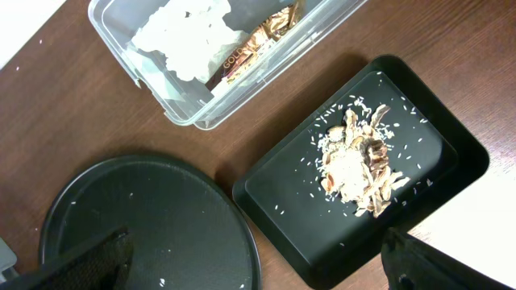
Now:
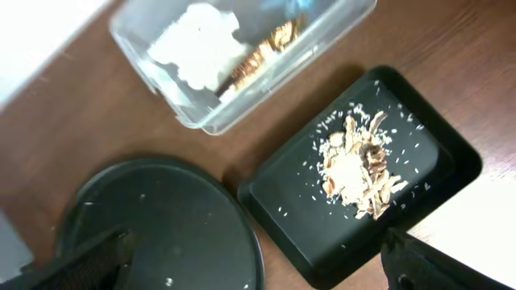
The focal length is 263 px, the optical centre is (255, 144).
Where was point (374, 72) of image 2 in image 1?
[377, 62]
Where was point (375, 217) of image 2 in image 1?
[375, 215]
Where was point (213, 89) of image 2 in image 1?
[204, 80]
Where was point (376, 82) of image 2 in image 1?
[379, 73]
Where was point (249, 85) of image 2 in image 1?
[243, 77]
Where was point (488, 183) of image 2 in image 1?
[493, 179]
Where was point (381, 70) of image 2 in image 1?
[385, 60]
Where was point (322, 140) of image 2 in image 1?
[321, 135]
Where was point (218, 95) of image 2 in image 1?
[210, 88]
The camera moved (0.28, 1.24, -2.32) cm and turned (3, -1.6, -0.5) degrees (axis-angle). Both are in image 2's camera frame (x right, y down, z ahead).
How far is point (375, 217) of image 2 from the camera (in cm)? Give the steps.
Match in image 1: (375, 215)
Lens distortion: small
Without the rotation = (375, 215) rotated by (-3, 1.6, 0.5) degrees = (385, 232)
Shift in y = 232 - 217 = 15 px
Pixels from centre = 232 - 144 = 88 px
Depth = (focal length * move down - pixels from centre * move ahead) / shift = (263 * 1.24 - 88 * (-2.32)) / 15 = (326.12 - (-204.16)) / 15 = 530.28 / 15 = 35.4 cm
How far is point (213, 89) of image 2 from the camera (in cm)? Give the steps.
Match in image 1: (204, 80)
Lens distortion: small
Without the rotation = (204, 80) rotated by (-3, 1.6, 0.5) degrees = (213, 94)
Shift in y = 94 - 89 = 5 px, too small to triangulate
Depth ≈ 39.7 cm
